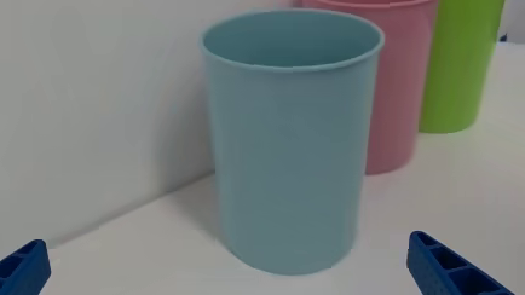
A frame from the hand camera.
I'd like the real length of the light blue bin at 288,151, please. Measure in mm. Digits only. 269
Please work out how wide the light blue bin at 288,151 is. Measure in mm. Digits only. 144
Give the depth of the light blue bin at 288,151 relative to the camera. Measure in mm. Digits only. 394
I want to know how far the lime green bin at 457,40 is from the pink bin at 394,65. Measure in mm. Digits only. 137
